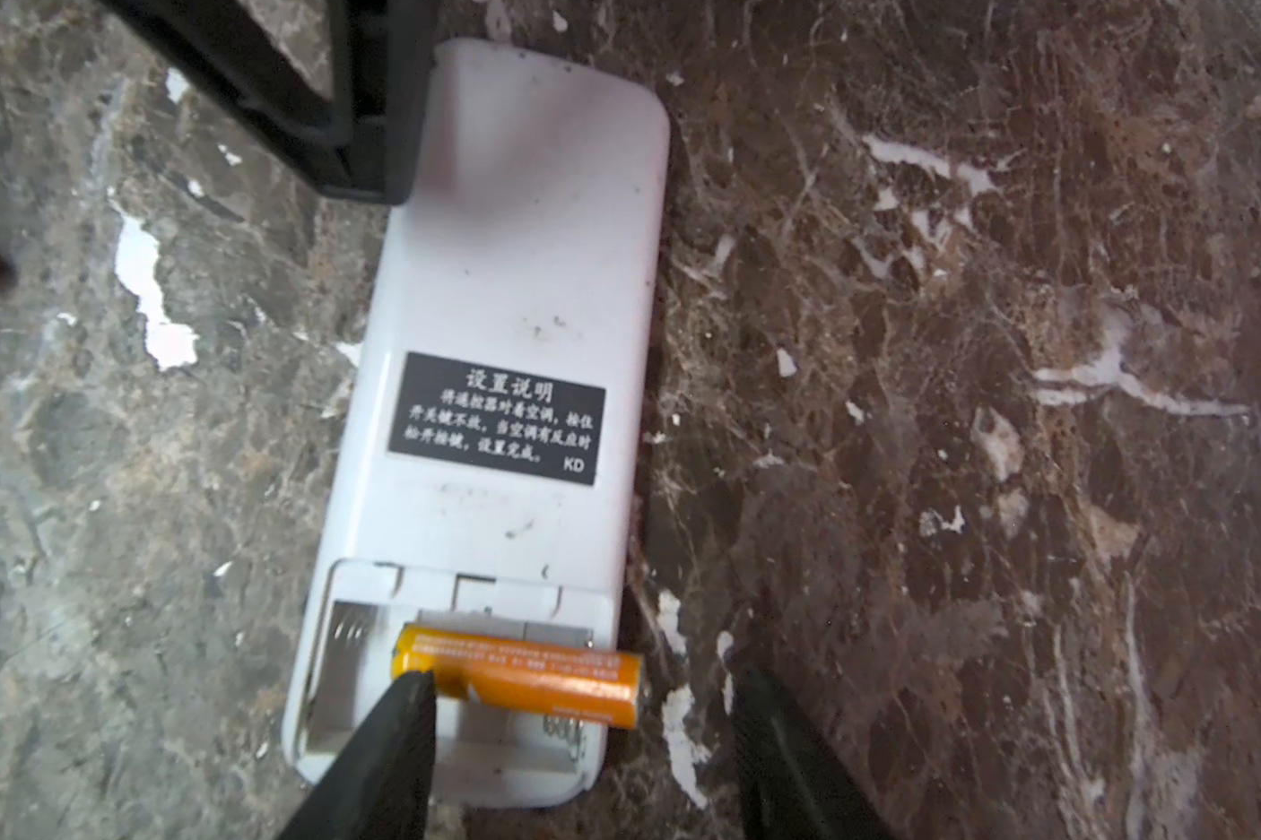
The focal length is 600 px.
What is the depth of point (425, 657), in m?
0.101
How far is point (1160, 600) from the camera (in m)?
0.151
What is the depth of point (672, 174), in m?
0.147
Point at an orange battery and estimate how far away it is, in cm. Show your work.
Pixel: (536, 678)
Edges: (395, 651), (640, 693)
Apparent span = sqrt((640 - 395)^2 + (693 - 651)^2) = 249 px
Physical span: about 4.1 cm
Depth = focal length * physical span / apparent span = 600 * 4.1 / 249 = 9.9 cm
